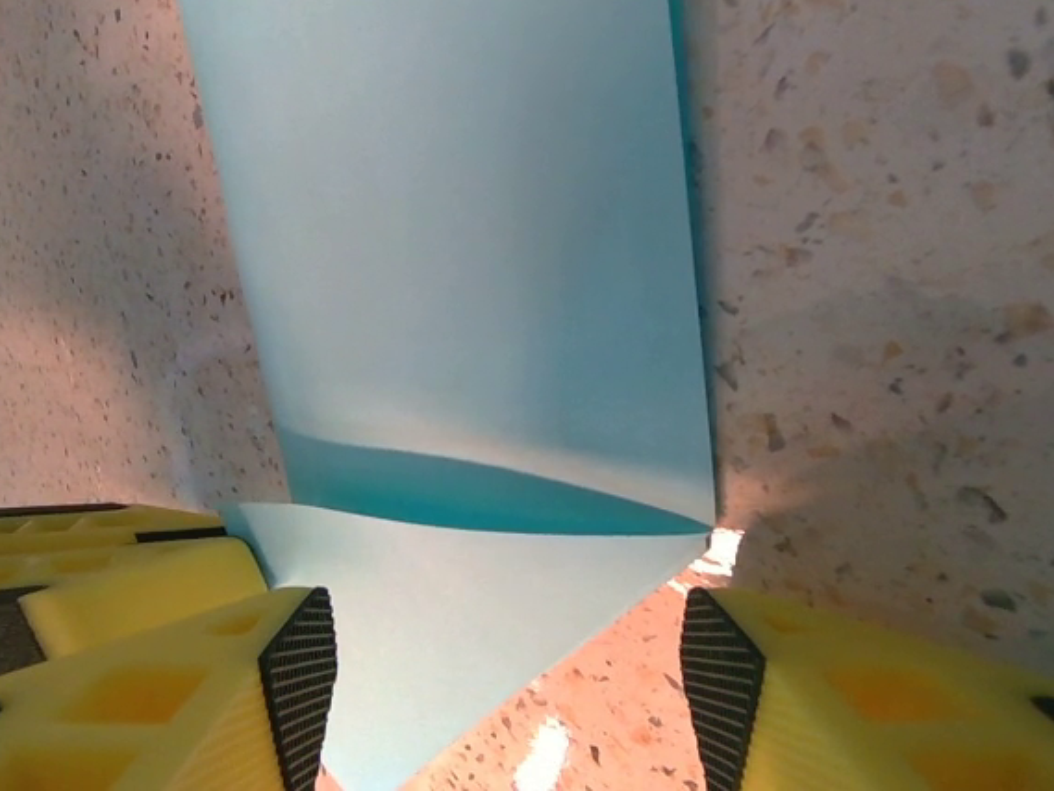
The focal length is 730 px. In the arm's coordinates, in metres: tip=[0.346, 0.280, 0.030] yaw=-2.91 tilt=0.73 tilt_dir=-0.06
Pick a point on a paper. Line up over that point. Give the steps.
Paper: pixel (439, 91)
Going straight down, the gripper lands at: (598, 556)
Offset right in the image ≈ -0.028 m
Offset up in the image ≈ 0.067 m
Image right, in the arm's axes = (cos(yaw), sin(yaw)) = (cos(-2.91), sin(-2.91)) = (-0.973, -0.230)
Image up, in the arm's axes = (-sin(yaw), cos(yaw)) = (0.230, -0.973)
Move = offset right × image right + offset up × image up = -0.028 × (-0.973, -0.230) + 0.067 × (0.230, -0.973) = (0.043, -0.059) m
Goal = tip + move = (0.346, 0.280) + (0.043, -0.059) = (0.389, 0.221) m
Distance to move = √(0.043² + (-0.059)²) = 0.073 m
Lined up before moving (within 0.02 m)? 0.073 ≥ 0.02, so no
